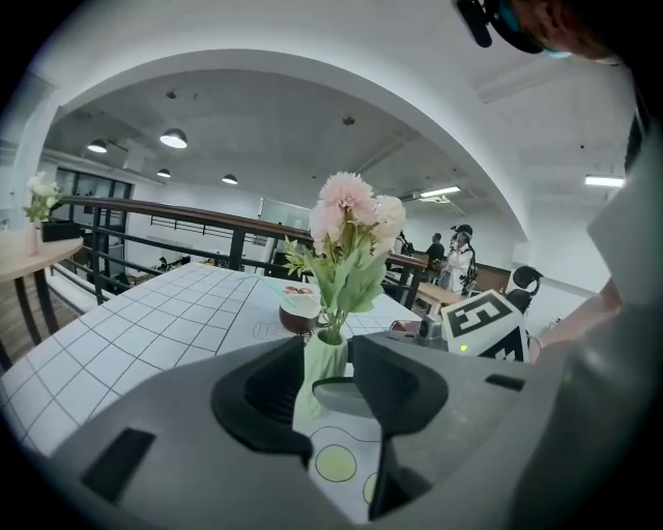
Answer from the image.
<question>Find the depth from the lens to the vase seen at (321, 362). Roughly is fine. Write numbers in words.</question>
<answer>Fifteen centimetres.</answer>
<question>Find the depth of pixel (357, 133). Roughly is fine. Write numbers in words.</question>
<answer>Two hundred seventy-one centimetres.</answer>
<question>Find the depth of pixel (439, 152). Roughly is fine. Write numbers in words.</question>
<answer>Two hundred fifty-two centimetres.</answer>
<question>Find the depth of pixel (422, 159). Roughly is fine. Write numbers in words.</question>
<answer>Two hundred ninety-eight centimetres.</answer>
